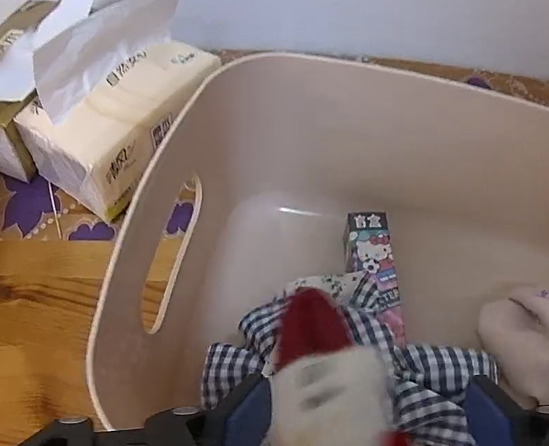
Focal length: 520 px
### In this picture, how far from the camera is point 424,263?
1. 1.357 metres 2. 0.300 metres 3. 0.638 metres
2.

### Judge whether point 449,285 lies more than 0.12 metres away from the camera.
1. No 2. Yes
2.

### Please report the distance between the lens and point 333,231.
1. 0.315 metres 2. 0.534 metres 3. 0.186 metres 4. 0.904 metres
1.

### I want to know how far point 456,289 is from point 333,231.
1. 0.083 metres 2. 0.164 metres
1.

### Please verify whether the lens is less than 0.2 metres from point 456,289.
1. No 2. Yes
1.

